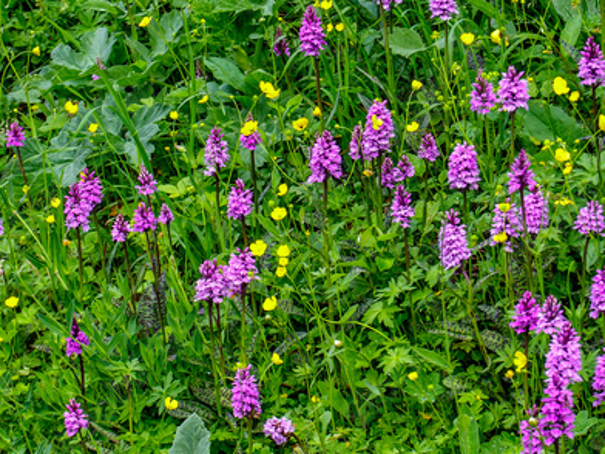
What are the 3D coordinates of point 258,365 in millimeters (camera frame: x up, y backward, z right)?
(-380, -3038, -124)

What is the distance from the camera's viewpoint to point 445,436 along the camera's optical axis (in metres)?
2.71

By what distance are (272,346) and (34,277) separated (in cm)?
84

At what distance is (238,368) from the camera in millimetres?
2921

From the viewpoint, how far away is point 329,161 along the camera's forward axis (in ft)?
9.47

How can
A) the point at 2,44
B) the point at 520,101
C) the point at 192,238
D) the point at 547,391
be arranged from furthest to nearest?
the point at 2,44
the point at 192,238
the point at 520,101
the point at 547,391

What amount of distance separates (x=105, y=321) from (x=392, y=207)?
92 centimetres

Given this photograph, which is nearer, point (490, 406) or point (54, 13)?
point (490, 406)

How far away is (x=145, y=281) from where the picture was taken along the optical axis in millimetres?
3317

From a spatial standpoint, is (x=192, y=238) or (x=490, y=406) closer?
(x=490, y=406)

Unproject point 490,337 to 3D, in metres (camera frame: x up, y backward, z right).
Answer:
(-0.28, -2.82, 0.47)

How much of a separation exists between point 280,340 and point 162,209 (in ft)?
1.68

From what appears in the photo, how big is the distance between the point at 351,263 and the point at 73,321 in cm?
80

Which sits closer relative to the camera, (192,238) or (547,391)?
(547,391)

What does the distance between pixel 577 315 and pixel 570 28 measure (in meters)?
1.00

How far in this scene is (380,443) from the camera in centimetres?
279

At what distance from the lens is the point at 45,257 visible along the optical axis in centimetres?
346

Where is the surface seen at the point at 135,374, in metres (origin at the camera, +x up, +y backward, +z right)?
(-0.42, -3.10, -0.48)

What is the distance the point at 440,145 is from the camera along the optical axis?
11.0ft

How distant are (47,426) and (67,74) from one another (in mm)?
1320

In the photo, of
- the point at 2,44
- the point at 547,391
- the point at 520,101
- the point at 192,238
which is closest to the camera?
the point at 547,391

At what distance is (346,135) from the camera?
3481 millimetres

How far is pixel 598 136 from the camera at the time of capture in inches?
108
